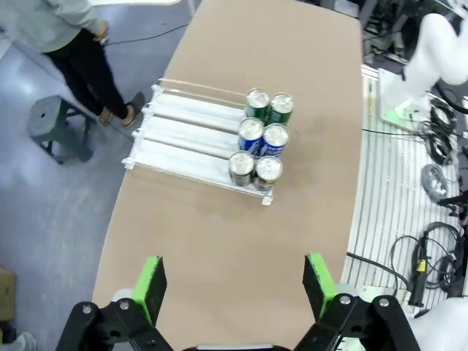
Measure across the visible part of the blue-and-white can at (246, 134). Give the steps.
Actual size ≈ 4.6 cm
Endpoints: (238, 133), (261, 137)
Size in the image = √((261 − 238)² + (137 − 133)²) = 23 px
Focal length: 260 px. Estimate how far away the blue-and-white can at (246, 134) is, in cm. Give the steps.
Depth = focal length × actual size / size in the image = 260 × 4.6 / 23 = 52.0 cm
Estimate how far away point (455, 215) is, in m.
0.71
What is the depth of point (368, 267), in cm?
71.0
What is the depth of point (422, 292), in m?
0.64
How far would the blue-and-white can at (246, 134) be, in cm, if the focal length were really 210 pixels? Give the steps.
Depth = focal length × actual size / size in the image = 210 × 4.6 / 23 = 42.0 cm
